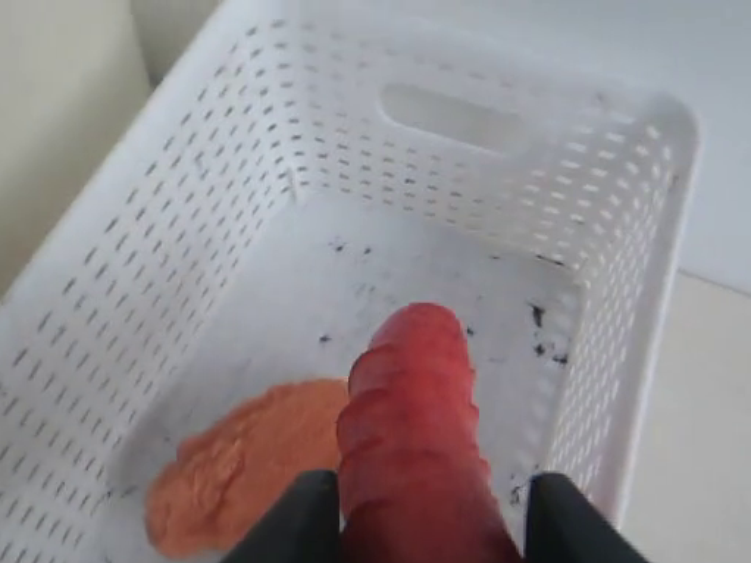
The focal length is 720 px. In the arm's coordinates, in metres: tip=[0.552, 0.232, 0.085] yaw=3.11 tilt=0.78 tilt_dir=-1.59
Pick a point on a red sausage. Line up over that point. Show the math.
Red sausage: pixel (413, 427)
Spot straight below the gripper: (438, 527)
Error right in the image: about -0.004 m
Error up in the image: about 0.014 m
Image right, in the arm's axes = (cos(yaw), sin(yaw)) = (cos(3.11), sin(3.11)) = (-1.000, 0.032)
Image up, in the arm's axes = (-sin(yaw), cos(yaw)) = (-0.032, -1.000)
Move = error right * image right + error up * image up = -0.004 * (-1.000, 0.032) + 0.014 * (-0.032, -1.000) = (0.004, -0.014) m
New position = tip + move = (0.552, 0.232) + (0.004, -0.014) = (0.556, 0.218) m
Length of the move = sqrt(0.004^2 + (-0.014)^2) = 0.015 m
Lined up before the move (within 0.02 m)? 0.015 < 0.02, so yes
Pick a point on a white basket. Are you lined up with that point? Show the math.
White basket: pixel (640, 205)
Spot straight below the gripper: (438, 527)
Error right in the image: about 0.063 m
Error up in the image: about 0.106 m
Image right, in the arm's axes = (cos(yaw), sin(yaw)) = (cos(3.11), sin(3.11)) = (-1.000, 0.032)
Image up, in the arm's axes = (-sin(yaw), cos(yaw)) = (-0.032, -1.000)
Move = error right * image right + error up * image up = 0.063 * (-1.000, 0.032) + 0.106 * (-0.032, -1.000) = (-0.066, -0.104) m
New position = tip + move = (0.552, 0.232) + (-0.066, -0.104) = (0.486, 0.128) m
Length of the move = sqrt((-0.066)^2 + (-0.104)^2) = 0.123 m
Lined up (within 0.02 m)? 0.123 >= 0.02, so no
